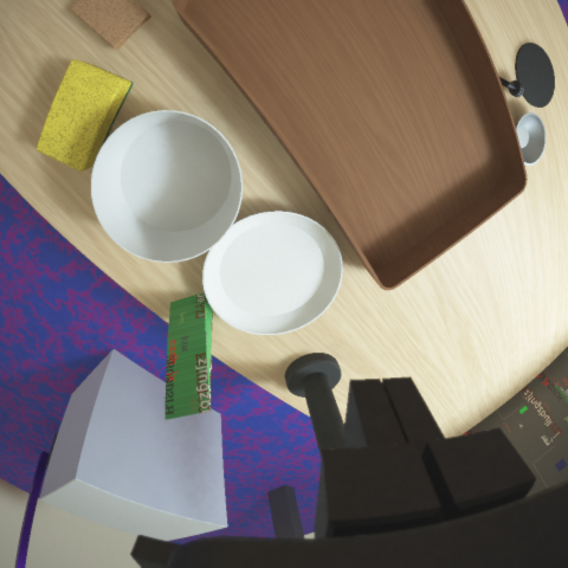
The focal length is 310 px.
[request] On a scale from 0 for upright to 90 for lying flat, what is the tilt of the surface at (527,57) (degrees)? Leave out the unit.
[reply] 90
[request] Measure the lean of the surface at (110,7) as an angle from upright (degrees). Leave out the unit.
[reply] 90
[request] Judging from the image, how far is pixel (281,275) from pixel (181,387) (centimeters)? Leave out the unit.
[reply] 18
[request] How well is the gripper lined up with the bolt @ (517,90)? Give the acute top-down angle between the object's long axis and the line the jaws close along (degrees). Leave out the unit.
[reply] 4
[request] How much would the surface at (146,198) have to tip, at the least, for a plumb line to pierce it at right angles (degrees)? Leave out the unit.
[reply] 0
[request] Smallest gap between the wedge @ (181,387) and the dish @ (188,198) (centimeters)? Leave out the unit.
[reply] 8
